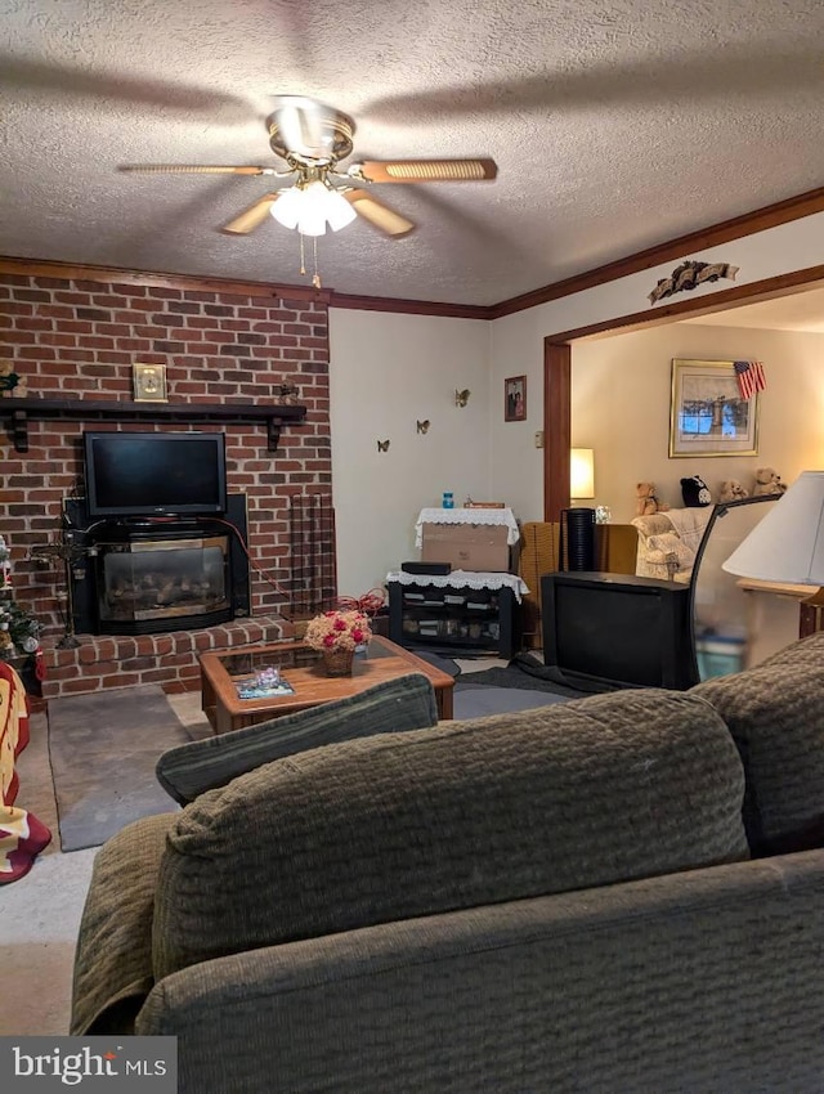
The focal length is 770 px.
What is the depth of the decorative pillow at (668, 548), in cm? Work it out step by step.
Endpoints: (646, 554), (694, 553)
Actual span ≈ 32.6 cm
Apparent span = √((694 − 646)² + (554 − 553)²) = 48 px
Depth = focal length × actual span / apparent span = 770 × 32.6 / 48 = 523.0 cm
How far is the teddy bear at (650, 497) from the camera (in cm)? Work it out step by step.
Endpoints: (649, 483), (649, 515)
Actual span ≈ 25.8 cm
Apparent span = 515 − 483 = 32 px
Depth = focal length × actual span / apparent span = 770 × 25.8 / 32 = 620.8 cm
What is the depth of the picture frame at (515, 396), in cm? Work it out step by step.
Endpoints: (515, 376), (515, 422)
Actual span ≈ 31.9 cm
Apparent span = 422 − 376 = 46 px
Depth = focal length × actual span / apparent span = 770 × 31.9 / 46 = 534.0 cm
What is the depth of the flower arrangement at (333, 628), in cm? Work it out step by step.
Endpoints: (305, 632), (371, 631)
Actual span ≈ 25.4 cm
Apparent span = √((371 − 305)² + (632 − 631)²) = 66 px
Depth = focal length × actual span / apparent span = 770 × 25.4 / 66 = 296.3 cm
